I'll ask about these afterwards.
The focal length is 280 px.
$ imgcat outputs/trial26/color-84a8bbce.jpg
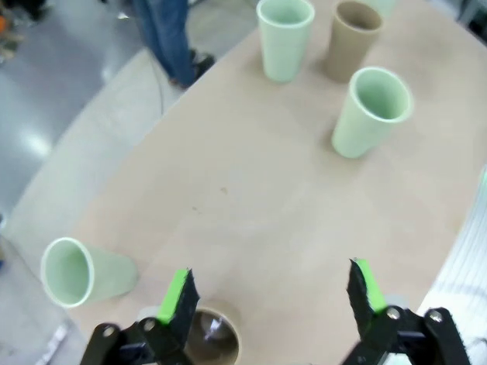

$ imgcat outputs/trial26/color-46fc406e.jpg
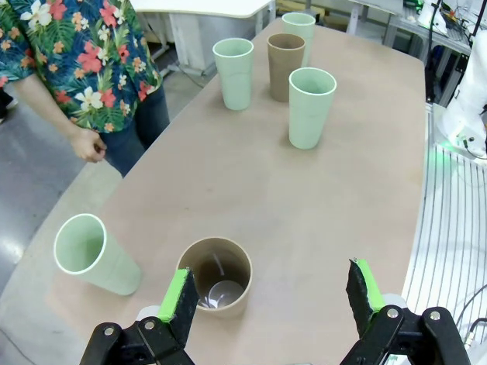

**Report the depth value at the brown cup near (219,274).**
40.3 centimeters

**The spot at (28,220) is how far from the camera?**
153.2 centimeters

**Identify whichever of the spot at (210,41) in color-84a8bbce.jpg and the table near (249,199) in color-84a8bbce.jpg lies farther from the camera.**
The spot at (210,41) in color-84a8bbce.jpg

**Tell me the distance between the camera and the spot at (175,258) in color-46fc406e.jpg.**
47.2 centimeters

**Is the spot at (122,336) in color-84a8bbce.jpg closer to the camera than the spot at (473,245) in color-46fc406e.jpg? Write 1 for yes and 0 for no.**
1

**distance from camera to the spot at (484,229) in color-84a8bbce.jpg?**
55.4 centimeters

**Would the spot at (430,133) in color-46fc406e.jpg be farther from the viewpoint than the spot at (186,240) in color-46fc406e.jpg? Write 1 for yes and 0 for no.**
1

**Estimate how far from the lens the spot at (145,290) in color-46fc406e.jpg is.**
43.9 centimeters

